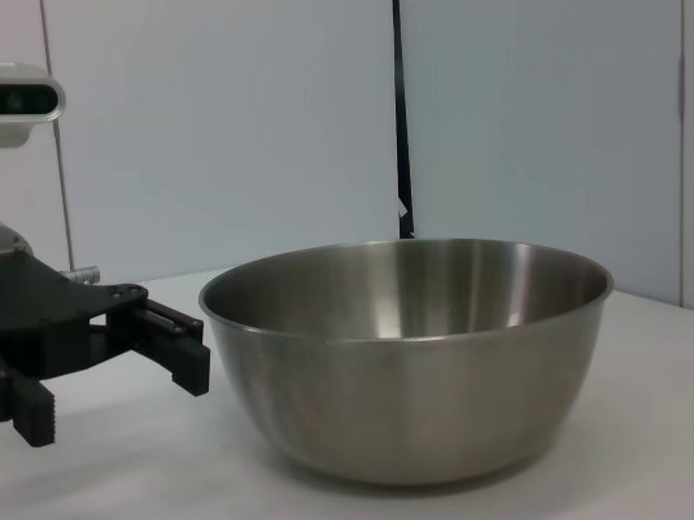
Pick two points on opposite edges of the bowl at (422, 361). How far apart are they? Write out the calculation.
True size ≈ 17.7 cm
Opposite edges: (223, 362), (589, 362)
Size in the image = 589 - 223 = 366 px
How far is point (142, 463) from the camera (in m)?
0.434
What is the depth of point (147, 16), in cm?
82.3
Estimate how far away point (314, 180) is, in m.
0.946
